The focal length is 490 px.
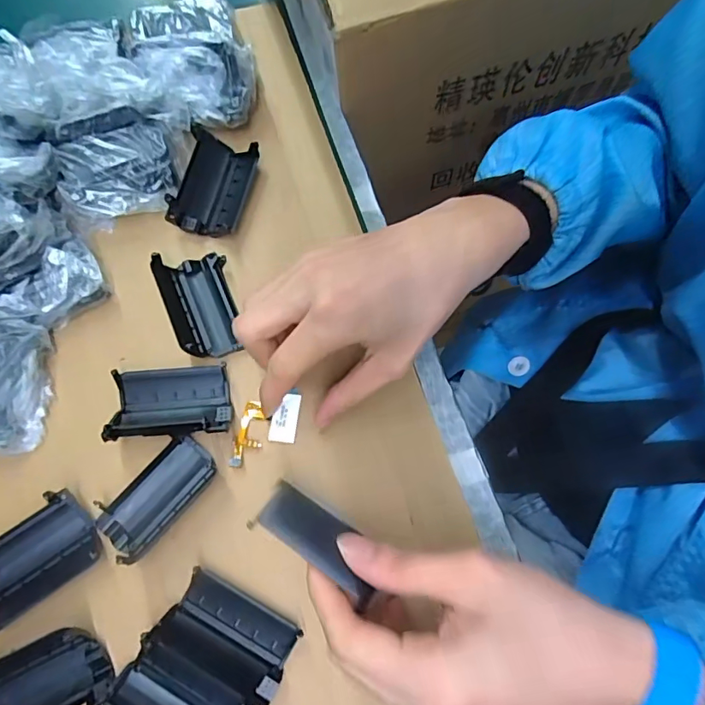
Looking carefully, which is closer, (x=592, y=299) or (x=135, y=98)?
(x=135, y=98)

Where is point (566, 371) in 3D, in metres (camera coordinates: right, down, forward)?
(0.185, 0.018, 0.427)

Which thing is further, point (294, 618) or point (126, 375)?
point (126, 375)

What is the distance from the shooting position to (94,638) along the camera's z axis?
25.7cm

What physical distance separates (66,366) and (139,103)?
175 mm

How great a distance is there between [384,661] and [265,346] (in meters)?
0.169

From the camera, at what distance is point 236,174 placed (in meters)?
0.369

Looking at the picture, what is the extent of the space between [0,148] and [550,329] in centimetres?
43.6

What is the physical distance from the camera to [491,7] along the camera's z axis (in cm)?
35.1

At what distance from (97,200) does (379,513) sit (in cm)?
27.0

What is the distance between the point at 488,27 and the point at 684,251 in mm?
206

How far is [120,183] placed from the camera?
333 millimetres

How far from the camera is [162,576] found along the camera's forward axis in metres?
0.273

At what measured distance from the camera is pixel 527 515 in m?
0.424

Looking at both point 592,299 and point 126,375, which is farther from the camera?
point 592,299

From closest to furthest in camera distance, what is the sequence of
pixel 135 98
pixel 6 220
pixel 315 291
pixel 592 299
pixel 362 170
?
pixel 315 291, pixel 6 220, pixel 135 98, pixel 362 170, pixel 592 299

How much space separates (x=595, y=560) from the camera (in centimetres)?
38.4

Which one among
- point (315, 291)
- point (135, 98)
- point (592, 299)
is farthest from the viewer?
point (592, 299)

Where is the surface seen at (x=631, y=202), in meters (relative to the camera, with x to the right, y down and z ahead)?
(0.170, -0.090, 0.309)

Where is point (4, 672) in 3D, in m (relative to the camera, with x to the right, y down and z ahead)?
(-0.184, 0.170, 0.247)

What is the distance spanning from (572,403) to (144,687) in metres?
0.369

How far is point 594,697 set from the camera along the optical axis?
19.0 cm

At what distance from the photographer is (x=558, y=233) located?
1.031 ft
